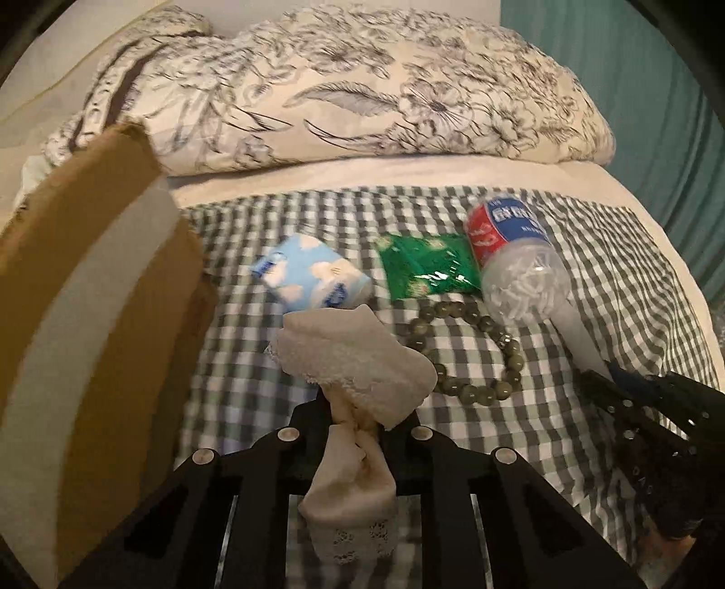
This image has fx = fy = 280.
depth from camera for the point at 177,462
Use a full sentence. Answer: Along the camera's viewing axis, the point at 177,462 is 5.1 inches out.
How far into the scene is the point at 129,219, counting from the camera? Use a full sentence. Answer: Measured from the camera, the point at 129,219 is 3.8 inches away.
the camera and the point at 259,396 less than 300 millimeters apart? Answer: yes
